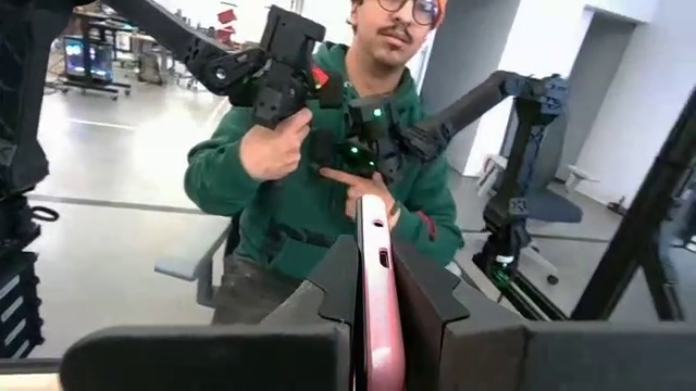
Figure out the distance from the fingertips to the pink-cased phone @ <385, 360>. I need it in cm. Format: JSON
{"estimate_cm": 4.3}

